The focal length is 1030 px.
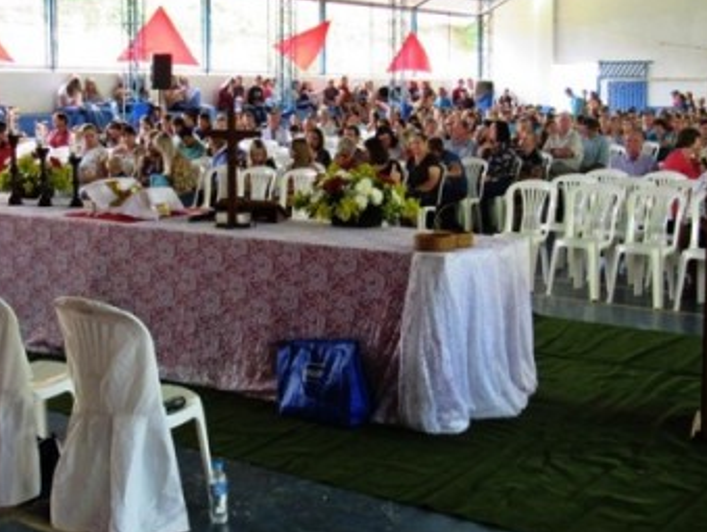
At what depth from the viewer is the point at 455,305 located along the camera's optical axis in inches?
177

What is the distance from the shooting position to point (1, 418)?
12.4 feet

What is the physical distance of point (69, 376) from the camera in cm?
392

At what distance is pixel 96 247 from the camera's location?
552 centimetres

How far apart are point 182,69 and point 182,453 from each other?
17992 millimetres

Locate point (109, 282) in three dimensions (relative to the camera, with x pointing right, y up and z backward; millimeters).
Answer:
(-1316, -88, -5504)

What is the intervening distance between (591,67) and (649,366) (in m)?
22.8

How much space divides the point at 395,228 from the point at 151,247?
1263 millimetres

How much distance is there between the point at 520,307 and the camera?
4972 millimetres

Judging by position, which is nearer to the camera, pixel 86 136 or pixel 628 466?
pixel 628 466

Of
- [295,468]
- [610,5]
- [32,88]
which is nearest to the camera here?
[295,468]

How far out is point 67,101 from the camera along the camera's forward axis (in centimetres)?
1802

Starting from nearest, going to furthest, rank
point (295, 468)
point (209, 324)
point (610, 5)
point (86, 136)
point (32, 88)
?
point (295, 468), point (209, 324), point (86, 136), point (32, 88), point (610, 5)

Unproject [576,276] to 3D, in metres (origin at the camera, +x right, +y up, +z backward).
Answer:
(1.77, -0.08, -8.27)

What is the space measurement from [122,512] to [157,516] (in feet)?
0.48

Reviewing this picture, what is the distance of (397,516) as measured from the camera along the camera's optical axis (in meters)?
3.76

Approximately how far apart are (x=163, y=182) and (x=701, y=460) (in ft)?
13.7

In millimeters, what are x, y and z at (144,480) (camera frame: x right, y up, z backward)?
(-710, -726, -3517)

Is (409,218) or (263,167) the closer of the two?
(409,218)

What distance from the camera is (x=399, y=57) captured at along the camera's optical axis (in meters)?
21.2

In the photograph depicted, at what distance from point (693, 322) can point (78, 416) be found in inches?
178

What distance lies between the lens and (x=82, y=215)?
5793mm

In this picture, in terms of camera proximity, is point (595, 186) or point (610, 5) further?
point (610, 5)
